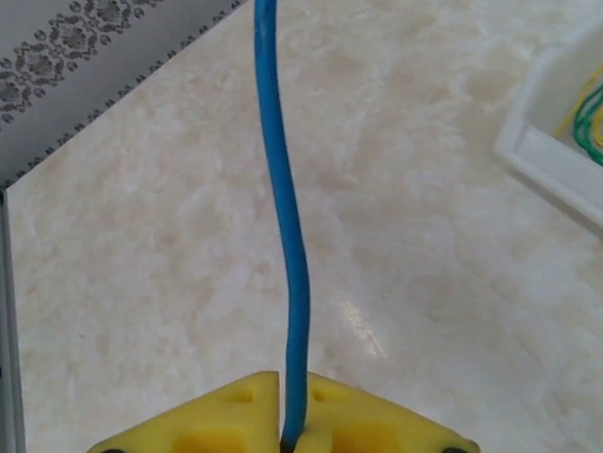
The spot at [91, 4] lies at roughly twenty-four inches from the camera.
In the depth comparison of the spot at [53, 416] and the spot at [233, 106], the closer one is the spot at [53, 416].
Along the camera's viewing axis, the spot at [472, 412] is twelve inches out.
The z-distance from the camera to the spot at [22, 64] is twenty-five inches.
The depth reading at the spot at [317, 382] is three inches.
